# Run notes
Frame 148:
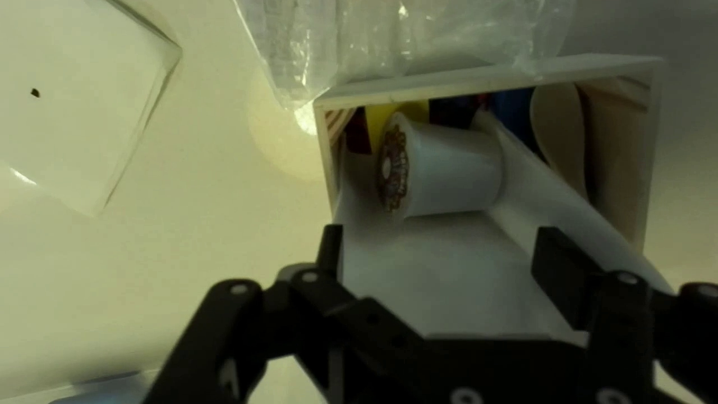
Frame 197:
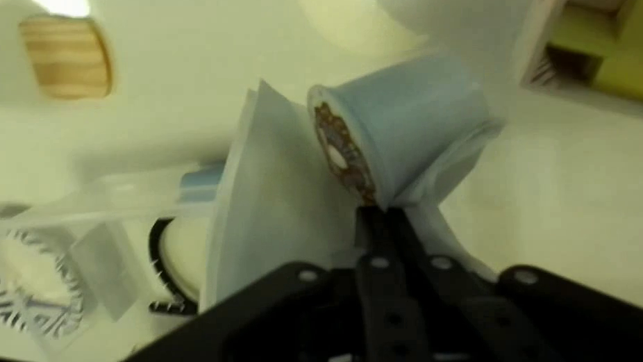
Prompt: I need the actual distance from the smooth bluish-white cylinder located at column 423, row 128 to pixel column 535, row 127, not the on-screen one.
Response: approx. 7.8 inches

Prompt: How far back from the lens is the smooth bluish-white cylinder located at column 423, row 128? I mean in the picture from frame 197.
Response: approx. 6.4 inches

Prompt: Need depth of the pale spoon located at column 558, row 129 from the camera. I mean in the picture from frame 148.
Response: approx. 8.3 inches

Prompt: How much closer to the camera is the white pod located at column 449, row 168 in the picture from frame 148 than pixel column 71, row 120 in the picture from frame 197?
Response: 9.6 inches

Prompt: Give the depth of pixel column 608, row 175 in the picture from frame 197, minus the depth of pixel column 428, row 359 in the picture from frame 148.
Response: 10.1 inches

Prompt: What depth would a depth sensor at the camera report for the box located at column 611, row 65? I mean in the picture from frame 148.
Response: approx. 6.2 inches

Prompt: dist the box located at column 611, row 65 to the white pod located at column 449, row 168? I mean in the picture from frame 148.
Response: approx. 2.8 inches

